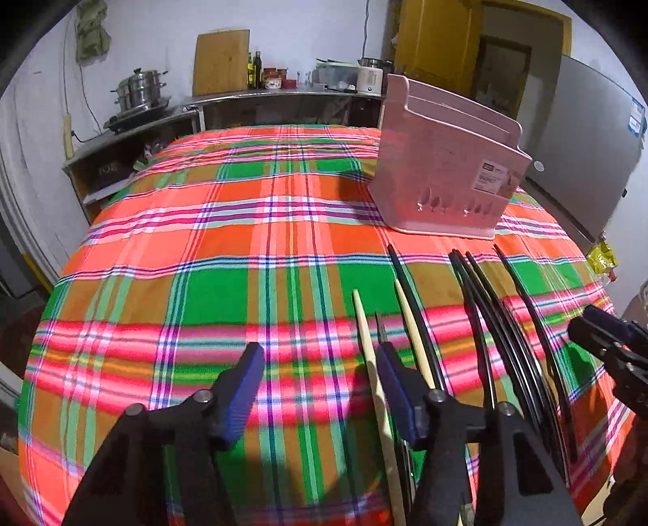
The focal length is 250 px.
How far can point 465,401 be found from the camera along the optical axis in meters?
0.12

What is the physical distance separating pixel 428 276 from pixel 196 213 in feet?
0.71

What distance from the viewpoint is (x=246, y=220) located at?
20.9cm

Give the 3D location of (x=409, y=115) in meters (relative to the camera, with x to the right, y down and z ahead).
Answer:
(0.070, -0.133, 0.155)

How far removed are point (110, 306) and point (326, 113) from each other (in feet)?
5.60

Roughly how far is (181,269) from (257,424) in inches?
4.95

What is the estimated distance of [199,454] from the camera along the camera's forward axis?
0.158 feet

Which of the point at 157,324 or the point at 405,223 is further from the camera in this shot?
the point at 405,223

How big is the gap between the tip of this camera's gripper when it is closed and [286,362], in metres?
0.02

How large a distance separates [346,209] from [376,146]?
0.20 meters

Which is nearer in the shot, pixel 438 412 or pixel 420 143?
pixel 438 412

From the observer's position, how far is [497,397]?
0.12 meters

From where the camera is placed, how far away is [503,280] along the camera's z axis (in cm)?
19.2

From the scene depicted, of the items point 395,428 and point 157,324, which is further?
point 157,324

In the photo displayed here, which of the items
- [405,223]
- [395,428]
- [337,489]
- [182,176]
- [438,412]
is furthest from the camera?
[182,176]

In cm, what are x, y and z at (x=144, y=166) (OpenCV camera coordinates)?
(-30.7, -20.2, 31.7)

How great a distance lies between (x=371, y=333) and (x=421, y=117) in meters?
0.16

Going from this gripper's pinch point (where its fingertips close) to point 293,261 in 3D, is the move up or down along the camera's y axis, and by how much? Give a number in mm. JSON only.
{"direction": "up", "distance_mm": 50}

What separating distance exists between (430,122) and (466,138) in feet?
0.12

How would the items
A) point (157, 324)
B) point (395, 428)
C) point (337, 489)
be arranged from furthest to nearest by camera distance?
point (157, 324), point (395, 428), point (337, 489)

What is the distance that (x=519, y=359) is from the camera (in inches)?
5.43

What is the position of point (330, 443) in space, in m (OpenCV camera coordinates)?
(0.005, 0.080, 0.106)

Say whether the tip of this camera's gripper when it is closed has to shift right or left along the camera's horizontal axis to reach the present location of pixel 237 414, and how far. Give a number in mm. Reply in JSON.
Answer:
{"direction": "left", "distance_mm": 28}

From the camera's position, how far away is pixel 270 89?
3.552 feet

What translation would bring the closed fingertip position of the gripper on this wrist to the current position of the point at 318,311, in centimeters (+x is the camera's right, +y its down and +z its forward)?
(-0.1, -1.6, 2.8)

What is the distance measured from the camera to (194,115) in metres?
0.82

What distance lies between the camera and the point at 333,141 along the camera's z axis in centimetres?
35.8
